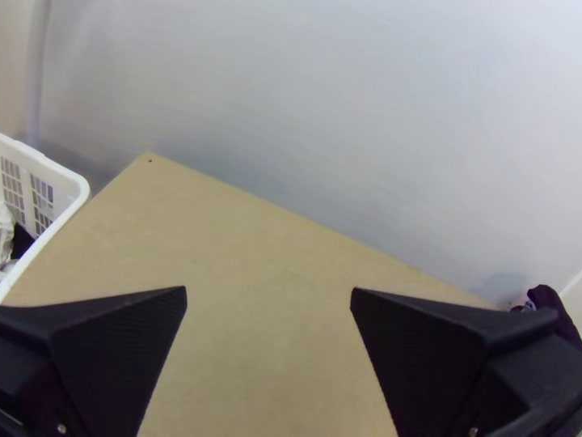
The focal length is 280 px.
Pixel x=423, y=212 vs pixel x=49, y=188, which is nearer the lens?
Pixel x=49, y=188
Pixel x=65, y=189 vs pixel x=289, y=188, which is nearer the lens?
Pixel x=65, y=189
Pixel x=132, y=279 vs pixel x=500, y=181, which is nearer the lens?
Pixel x=132, y=279
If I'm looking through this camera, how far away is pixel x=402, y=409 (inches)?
~2.5 in
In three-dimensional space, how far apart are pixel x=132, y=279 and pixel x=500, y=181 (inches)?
~28.9 in
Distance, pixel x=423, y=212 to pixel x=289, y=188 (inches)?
~12.2 in
